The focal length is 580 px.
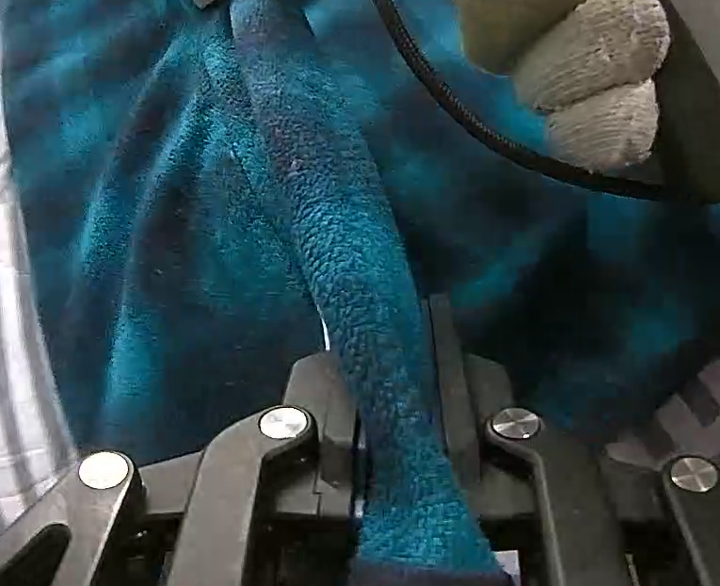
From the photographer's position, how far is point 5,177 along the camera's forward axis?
270 mm

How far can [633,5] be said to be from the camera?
3.71 inches

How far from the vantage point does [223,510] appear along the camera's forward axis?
0.07 meters

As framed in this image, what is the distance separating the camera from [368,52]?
21.4 cm

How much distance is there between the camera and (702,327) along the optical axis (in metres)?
0.19

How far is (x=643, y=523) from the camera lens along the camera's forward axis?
6.7cm

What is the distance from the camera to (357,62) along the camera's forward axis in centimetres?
21.3

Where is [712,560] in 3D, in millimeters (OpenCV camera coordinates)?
(40, 34, 54)

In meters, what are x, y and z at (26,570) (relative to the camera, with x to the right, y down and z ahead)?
(-0.041, 0.037, 0.058)

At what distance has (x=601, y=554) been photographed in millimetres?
59

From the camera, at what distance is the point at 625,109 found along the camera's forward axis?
0.10m
